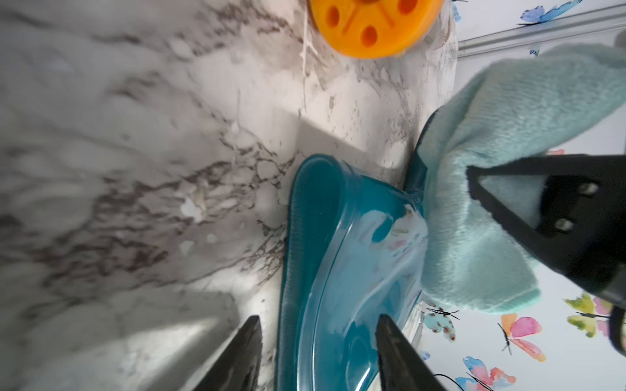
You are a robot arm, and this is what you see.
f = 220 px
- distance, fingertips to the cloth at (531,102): 0.155 metres
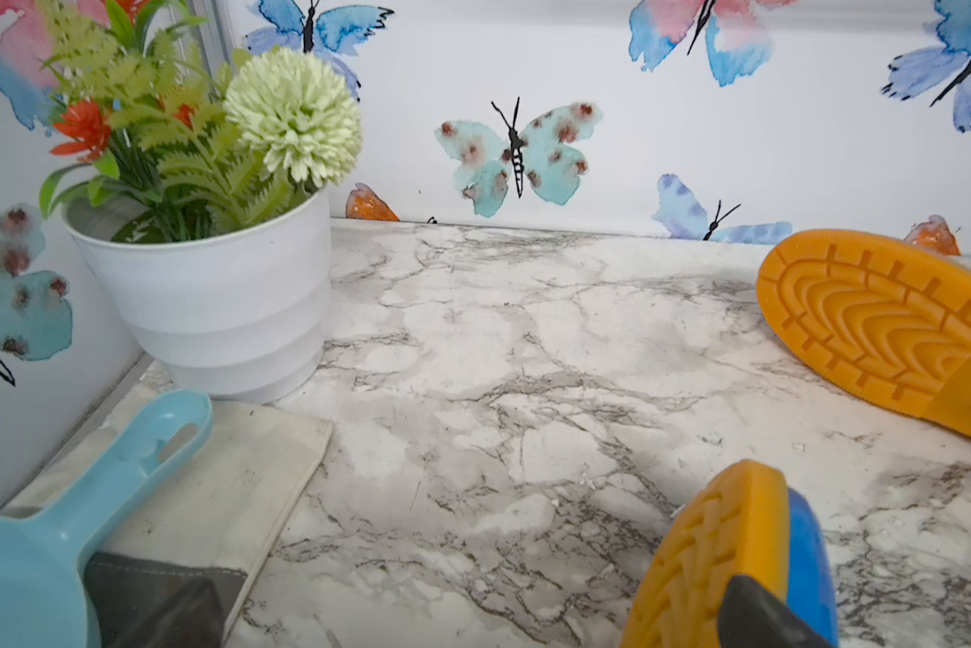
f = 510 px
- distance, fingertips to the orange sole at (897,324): 0.307 metres
